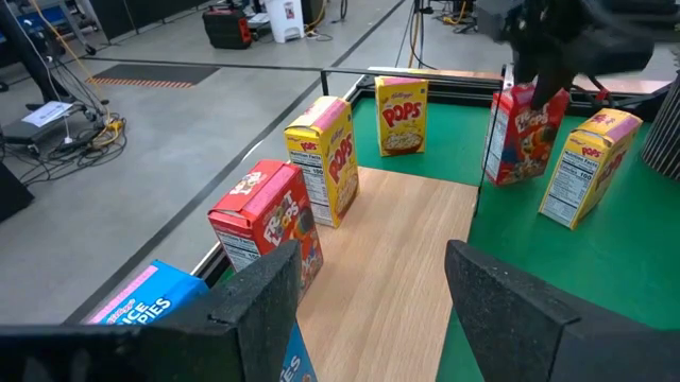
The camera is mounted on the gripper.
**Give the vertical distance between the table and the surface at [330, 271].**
approx. 4.4 cm

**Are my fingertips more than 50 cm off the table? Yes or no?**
no

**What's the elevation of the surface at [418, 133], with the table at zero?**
approx. 3.5 cm

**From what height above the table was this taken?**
approx. 32.8 cm

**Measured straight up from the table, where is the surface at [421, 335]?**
approx. 4.4 cm

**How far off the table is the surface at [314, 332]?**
approx. 4.4 cm

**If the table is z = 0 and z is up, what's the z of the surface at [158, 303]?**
approx. 16.9 cm

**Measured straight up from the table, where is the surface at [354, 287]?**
approx. 4.4 cm

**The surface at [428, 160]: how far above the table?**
approx. 0.0 cm

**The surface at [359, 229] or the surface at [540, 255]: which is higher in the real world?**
the surface at [359, 229]

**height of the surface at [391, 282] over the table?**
approx. 4.4 cm

